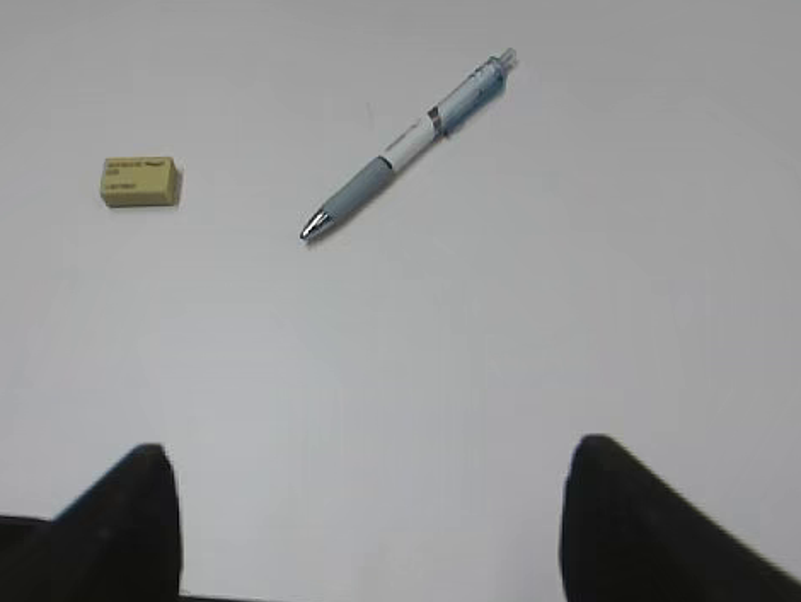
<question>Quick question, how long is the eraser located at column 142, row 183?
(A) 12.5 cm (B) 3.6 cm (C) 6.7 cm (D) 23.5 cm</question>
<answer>B</answer>
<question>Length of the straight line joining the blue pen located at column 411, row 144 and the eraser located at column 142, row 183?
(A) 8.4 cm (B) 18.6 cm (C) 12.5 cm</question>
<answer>C</answer>
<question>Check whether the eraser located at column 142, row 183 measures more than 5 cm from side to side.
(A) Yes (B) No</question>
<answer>B</answer>
